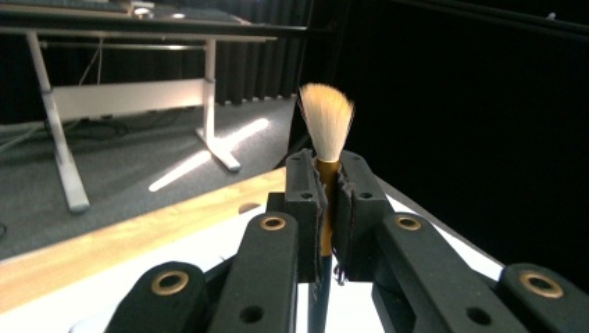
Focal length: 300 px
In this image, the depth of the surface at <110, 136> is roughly 69.0 inches.
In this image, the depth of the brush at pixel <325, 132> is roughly 3.6 inches.
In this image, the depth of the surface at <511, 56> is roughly 36.2 inches.
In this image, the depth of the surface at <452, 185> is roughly 44.9 inches.
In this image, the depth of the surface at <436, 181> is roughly 46.6 inches.
